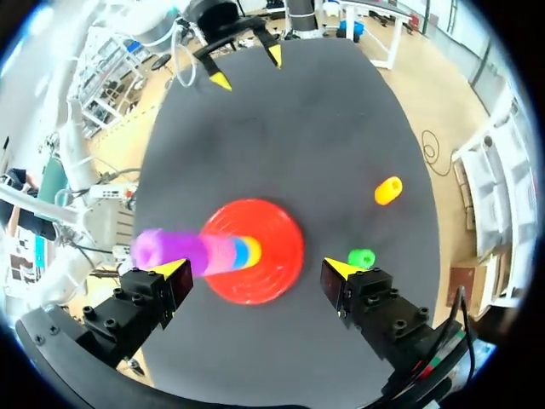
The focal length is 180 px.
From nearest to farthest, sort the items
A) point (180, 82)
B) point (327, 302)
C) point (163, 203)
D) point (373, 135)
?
1. point (327, 302)
2. point (373, 135)
3. point (163, 203)
4. point (180, 82)

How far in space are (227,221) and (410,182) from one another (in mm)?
328

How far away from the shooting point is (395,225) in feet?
0.769

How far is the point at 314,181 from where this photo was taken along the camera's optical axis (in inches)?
11.41

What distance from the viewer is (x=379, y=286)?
62 millimetres

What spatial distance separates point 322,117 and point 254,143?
5.74 inches

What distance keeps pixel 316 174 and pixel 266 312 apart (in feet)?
0.808

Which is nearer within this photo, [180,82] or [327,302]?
[327,302]

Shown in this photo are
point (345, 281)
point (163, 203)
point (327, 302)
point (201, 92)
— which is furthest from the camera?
point (201, 92)

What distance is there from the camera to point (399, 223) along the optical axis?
23.3 cm

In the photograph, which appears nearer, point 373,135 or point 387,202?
point 387,202

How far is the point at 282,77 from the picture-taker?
36.8cm

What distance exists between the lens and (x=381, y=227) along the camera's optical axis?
0.242 meters

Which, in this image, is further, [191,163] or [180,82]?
[180,82]

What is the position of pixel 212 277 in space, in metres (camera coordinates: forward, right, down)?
(0.269, -0.082, 0.129)

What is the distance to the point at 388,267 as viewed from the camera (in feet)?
0.728

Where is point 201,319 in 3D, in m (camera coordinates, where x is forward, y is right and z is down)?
(0.278, -0.118, 0.233)

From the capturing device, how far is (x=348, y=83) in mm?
318

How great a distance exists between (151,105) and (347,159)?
2565 mm

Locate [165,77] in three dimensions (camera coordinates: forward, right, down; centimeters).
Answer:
(197.5, -147.3, -185.8)

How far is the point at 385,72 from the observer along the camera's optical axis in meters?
1.125

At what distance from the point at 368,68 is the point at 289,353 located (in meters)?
0.655

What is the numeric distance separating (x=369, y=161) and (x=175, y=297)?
1.067 ft
